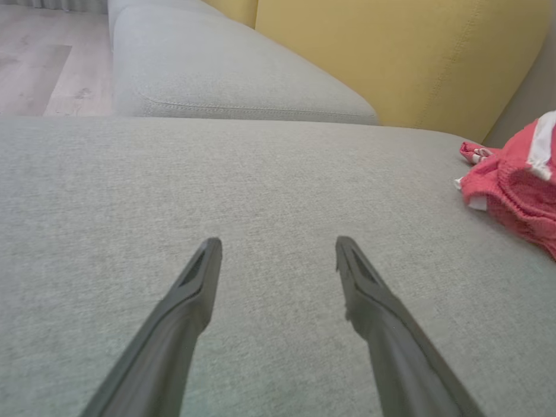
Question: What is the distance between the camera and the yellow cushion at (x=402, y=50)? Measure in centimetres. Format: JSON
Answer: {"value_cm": 68}

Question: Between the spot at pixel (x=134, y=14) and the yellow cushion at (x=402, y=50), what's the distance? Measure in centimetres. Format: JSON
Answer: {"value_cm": 89}

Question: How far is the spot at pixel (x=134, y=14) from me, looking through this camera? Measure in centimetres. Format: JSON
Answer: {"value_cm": 100}

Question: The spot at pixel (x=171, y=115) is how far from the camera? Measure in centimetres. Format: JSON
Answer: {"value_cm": 48}

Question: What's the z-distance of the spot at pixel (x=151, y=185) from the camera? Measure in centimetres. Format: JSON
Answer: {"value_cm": 21}

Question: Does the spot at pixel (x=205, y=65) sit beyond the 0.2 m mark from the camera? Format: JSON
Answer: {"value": true}

